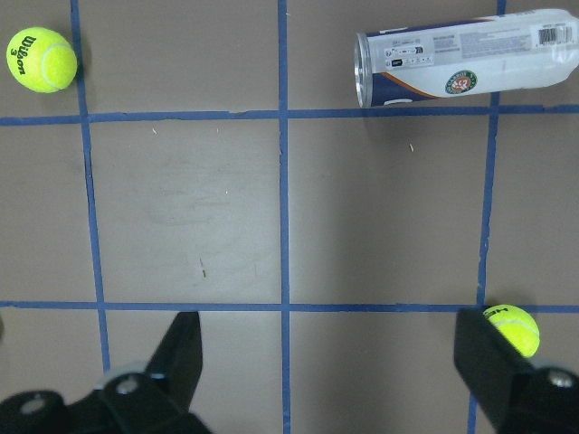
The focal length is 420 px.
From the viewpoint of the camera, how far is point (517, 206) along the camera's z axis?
19.36 inches

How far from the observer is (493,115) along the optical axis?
47.6cm

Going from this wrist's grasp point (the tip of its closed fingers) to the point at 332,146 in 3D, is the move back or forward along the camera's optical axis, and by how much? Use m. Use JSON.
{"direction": "forward", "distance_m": 0.331}

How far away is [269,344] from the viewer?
0.538m

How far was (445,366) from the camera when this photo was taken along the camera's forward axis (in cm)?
53.1

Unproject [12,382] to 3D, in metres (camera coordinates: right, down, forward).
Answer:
(-0.385, 0.225, 0.568)

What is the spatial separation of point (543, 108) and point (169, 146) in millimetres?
429

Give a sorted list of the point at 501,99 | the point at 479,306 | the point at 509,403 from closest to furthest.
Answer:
the point at 509,403
the point at 501,99
the point at 479,306

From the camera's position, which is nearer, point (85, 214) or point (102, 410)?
point (102, 410)

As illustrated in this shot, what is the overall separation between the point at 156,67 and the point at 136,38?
39 millimetres

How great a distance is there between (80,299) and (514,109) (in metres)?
0.572

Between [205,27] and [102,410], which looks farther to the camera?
[205,27]

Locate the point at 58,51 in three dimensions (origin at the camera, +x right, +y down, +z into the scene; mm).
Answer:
(-252, -173, 445)

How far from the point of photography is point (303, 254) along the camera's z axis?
1.689 ft

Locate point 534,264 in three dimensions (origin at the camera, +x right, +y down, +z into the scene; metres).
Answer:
(0.282, 0.058, 0.502)

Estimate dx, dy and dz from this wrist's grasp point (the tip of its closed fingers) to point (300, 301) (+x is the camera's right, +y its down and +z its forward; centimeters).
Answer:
(-0.7, 6.8, 36.6)

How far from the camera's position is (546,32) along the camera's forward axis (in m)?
0.393

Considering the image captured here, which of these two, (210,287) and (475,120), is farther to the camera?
(210,287)

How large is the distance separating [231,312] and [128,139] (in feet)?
0.802

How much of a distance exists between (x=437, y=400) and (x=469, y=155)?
311 millimetres

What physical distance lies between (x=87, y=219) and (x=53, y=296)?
115 mm

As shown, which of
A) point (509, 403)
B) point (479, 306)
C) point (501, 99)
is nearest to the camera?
point (509, 403)

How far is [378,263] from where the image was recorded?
51.2cm

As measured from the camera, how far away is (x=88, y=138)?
0.504m

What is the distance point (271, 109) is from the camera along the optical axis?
1.597ft

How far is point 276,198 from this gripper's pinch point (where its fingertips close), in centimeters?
35.2

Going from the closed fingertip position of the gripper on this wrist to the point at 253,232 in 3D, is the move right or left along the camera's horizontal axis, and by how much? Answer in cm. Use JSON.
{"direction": "left", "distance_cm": 6.4}
